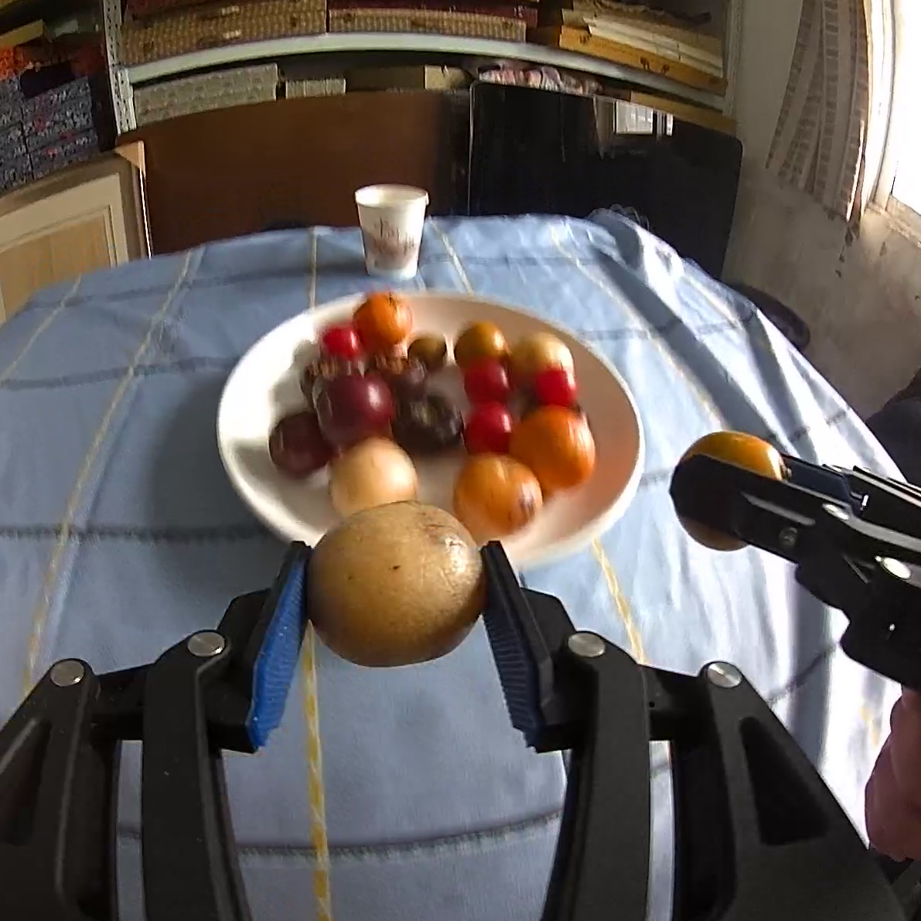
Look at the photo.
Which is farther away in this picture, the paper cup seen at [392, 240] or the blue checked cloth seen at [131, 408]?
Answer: The paper cup.
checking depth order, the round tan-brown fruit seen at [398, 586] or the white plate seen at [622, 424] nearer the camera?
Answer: The round tan-brown fruit.
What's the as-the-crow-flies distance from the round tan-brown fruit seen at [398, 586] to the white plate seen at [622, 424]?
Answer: 9 inches.
